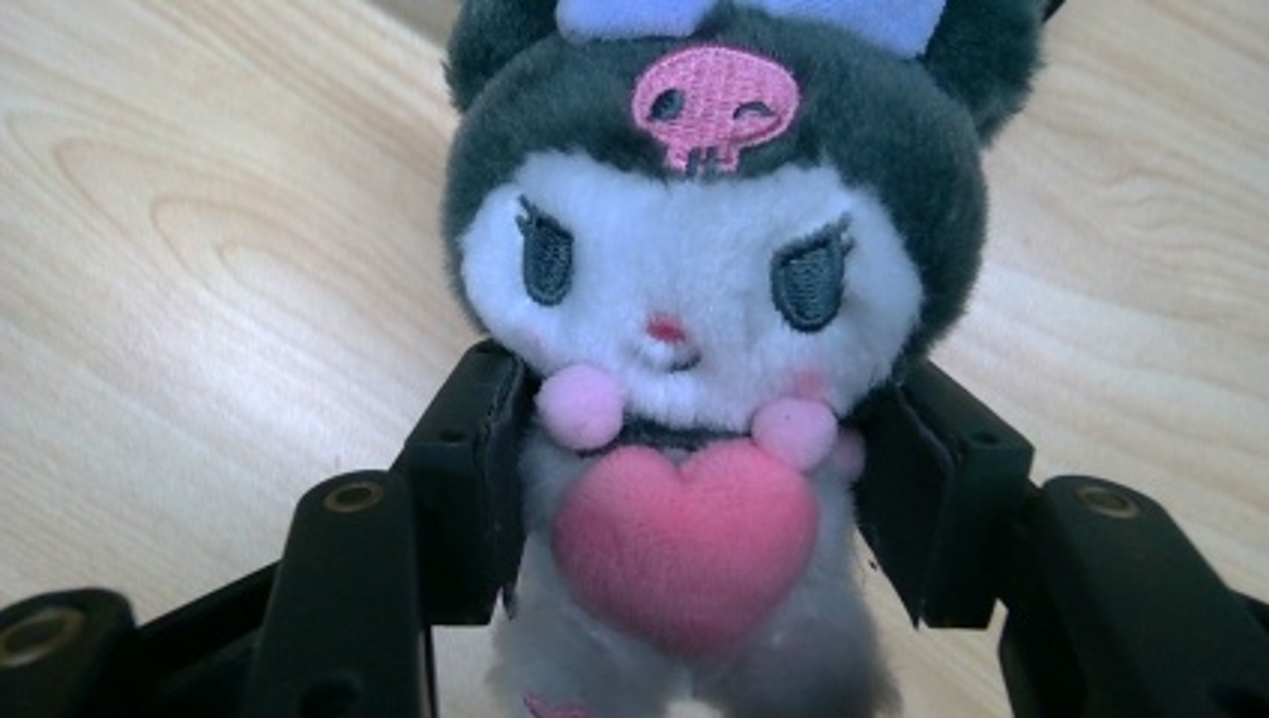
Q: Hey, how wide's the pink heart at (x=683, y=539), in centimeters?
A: 3 cm
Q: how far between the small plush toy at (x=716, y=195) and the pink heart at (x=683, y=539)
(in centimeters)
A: 4 cm
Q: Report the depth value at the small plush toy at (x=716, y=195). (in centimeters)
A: 7 cm
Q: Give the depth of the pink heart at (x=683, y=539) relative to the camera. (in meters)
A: 0.07 m
